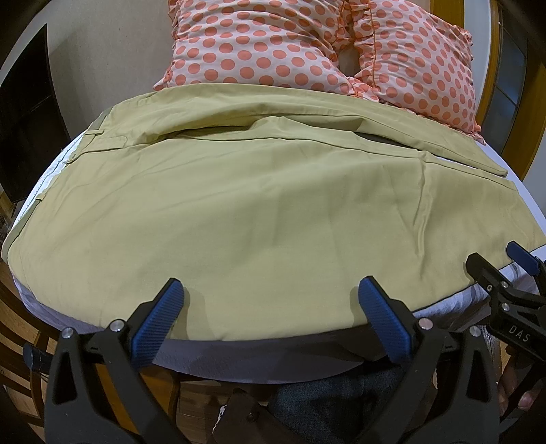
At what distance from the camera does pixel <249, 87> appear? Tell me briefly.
Approximately 350 mm.

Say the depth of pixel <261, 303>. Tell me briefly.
Its depth is about 109 mm.

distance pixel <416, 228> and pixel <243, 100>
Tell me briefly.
About 336 mm apart.

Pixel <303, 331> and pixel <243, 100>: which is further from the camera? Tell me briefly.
That would be pixel <243, 100>.

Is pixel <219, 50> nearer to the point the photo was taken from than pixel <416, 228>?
no

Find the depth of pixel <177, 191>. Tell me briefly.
Depth: 157 mm.

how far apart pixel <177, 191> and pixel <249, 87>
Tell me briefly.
Roughly 311 mm in a straight line.

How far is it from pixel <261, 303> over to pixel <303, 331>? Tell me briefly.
About 28 mm, straight-line.

